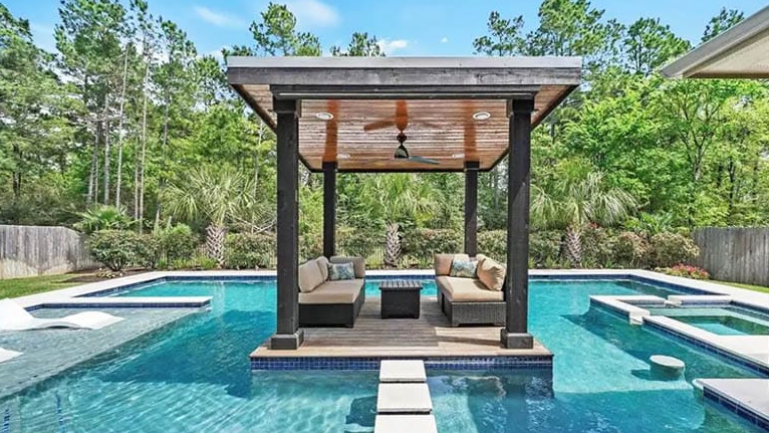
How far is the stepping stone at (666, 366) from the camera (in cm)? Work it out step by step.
Edge pixels: (648, 362), (685, 368)
Physical size ≈ 40.9 cm
Size in the image = √((685 - 648)² + (368 - 362)²) = 37 px
Focal length ≈ 450 px
Depth = focal length · physical size / size in the image = 450 · 40.9 / 37 = 497.4 cm
